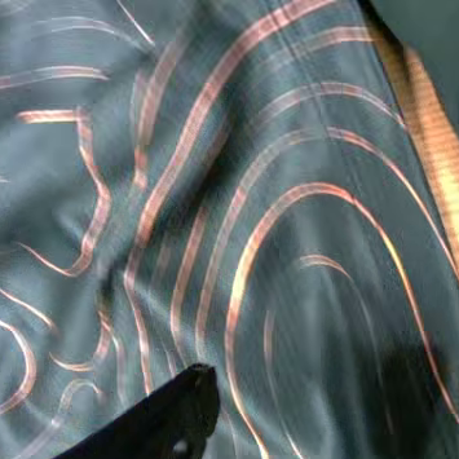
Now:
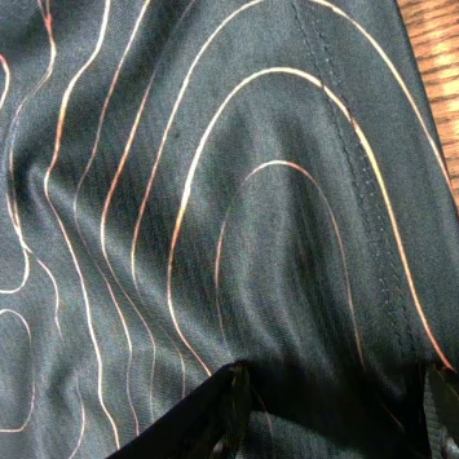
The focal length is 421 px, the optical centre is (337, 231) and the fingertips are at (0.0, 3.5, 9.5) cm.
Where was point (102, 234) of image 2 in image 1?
[171, 318]
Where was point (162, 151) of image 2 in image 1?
[223, 251]
